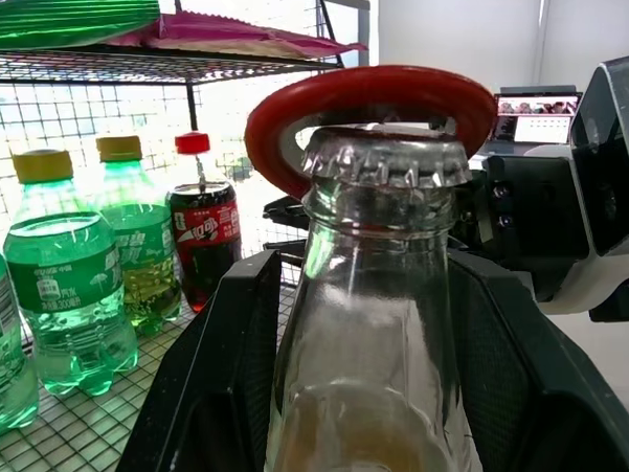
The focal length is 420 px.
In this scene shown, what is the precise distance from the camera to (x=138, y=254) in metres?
0.322

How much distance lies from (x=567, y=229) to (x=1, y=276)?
27.8 centimetres

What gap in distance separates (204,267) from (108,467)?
17.4 centimetres

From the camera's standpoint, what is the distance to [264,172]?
88 mm

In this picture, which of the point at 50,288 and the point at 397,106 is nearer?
the point at 397,106

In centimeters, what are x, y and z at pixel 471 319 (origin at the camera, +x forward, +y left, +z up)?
(8.1, -3.1, -1.7)

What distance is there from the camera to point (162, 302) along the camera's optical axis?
1.150ft

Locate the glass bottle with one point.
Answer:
(374, 328)

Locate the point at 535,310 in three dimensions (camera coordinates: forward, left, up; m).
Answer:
(0.069, -0.037, -0.013)

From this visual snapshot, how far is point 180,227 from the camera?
354 mm

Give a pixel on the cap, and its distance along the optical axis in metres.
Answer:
[382,154], 0.070 metres

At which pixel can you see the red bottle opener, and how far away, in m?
(369,97), 0.069 m

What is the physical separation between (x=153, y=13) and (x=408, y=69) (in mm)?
139

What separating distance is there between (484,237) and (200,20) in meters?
0.163

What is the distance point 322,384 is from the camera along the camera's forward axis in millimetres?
84

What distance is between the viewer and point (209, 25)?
200 mm

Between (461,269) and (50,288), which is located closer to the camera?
(461,269)

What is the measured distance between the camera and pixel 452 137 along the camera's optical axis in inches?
2.96

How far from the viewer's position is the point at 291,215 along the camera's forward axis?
0.152m

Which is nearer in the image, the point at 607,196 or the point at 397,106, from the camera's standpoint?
the point at 397,106
